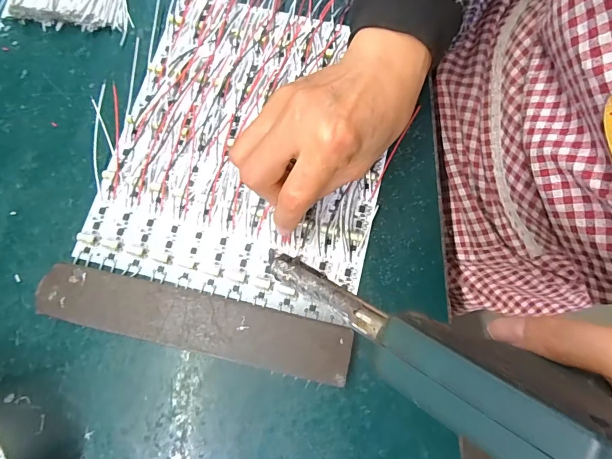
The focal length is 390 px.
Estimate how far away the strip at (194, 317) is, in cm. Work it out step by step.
Opposite edges: (38, 285), (350, 360)
Physical size ≈ 20.7 cm
Size in the image = √((350 - 38)² + (360 - 285)²) = 321 px
Distance from the camera = focal length × physical size / size in the image = 390 × 20.7 / 321 = 25.1 cm
